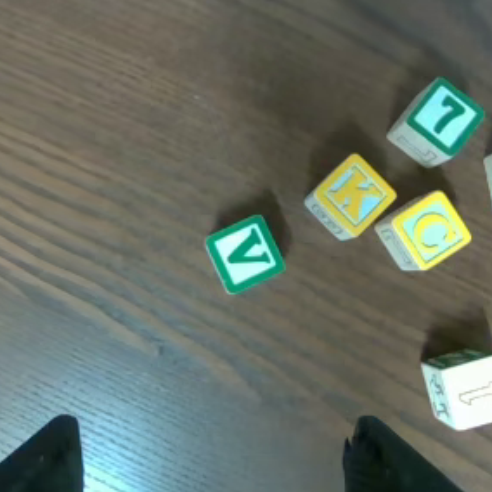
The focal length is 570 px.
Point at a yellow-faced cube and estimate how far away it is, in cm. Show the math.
Position in the image: (350, 198)
Endpoints: (325, 223), (375, 173)
Apparent span = √((375 − 325)² + (223 − 173)²) = 71 px
Real span ≈ 3.4 cm
Distance from the camera = focal length × real span ÷ apparent span = 570 × 3.4 ÷ 71 = 27.3 cm
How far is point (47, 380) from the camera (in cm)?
29.6
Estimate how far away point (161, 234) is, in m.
0.30
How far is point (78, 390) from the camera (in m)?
0.29
